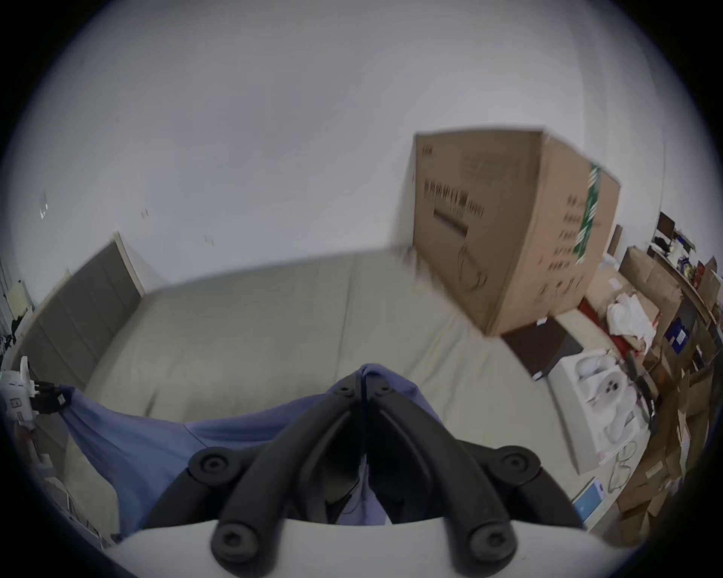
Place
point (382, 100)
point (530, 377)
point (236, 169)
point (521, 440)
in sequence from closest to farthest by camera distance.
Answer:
point (521, 440) → point (530, 377) → point (382, 100) → point (236, 169)

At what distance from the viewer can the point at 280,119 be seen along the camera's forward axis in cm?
58.3

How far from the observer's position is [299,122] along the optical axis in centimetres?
60.8

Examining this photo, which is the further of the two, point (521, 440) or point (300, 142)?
point (300, 142)

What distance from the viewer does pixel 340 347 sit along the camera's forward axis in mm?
506

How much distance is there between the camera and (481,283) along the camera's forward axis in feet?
1.669

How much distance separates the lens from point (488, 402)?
0.355m

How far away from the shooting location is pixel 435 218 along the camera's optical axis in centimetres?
70.8

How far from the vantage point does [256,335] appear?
54.4 centimetres

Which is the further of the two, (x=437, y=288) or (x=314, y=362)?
(x=437, y=288)

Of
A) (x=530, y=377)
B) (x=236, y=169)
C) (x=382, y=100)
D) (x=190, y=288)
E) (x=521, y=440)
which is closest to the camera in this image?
(x=521, y=440)

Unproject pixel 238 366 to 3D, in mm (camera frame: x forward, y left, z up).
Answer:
(455, 306, -192)

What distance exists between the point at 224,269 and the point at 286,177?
0.515 m

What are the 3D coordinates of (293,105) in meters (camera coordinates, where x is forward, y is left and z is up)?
(0.562, 0.248, 0.668)

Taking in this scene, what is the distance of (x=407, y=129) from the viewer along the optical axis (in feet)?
2.234

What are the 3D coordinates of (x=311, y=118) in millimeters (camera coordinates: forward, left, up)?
(606, 183, 626)

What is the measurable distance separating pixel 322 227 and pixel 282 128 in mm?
442

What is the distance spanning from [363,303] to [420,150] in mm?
630

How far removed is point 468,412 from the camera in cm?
34.5

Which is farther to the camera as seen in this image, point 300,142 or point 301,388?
point 300,142

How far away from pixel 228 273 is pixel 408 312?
2.621ft

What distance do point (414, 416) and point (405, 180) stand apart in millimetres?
908

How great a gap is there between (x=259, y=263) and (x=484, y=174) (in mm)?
917
